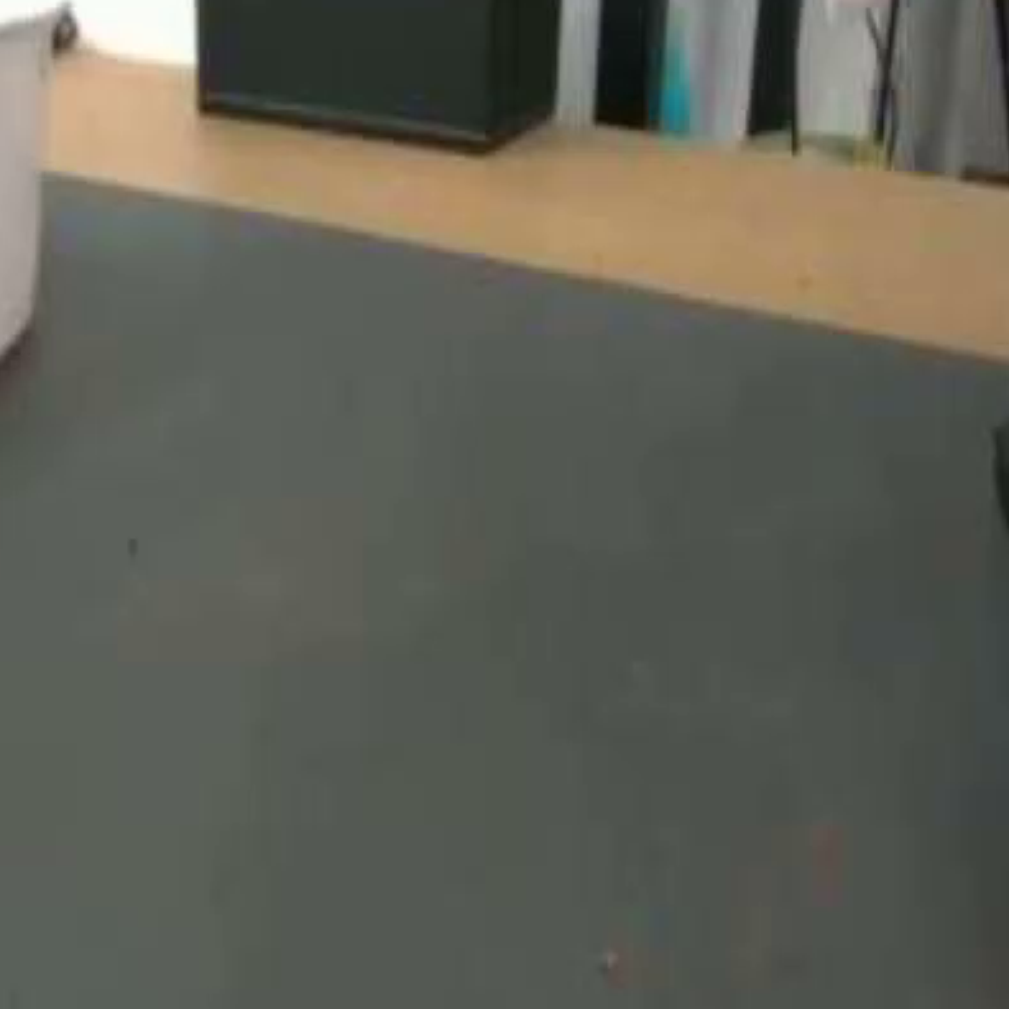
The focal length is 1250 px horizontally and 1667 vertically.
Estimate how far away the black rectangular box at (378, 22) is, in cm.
78.5
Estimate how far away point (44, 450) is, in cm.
41.4
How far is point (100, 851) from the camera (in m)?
0.262
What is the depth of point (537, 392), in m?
0.452
